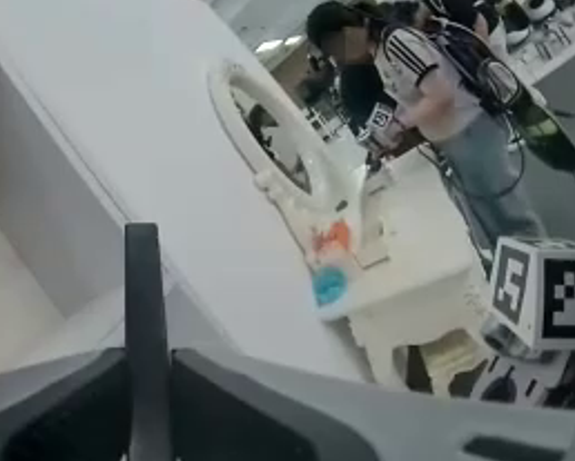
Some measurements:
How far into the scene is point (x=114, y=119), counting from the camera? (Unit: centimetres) Approximately 67.8 centimetres
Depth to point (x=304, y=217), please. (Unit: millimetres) Approximately 1178 millimetres
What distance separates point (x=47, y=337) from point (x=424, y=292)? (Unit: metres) Approximately 0.909 metres
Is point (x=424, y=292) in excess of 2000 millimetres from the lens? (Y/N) N
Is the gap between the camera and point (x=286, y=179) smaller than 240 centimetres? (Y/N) Y
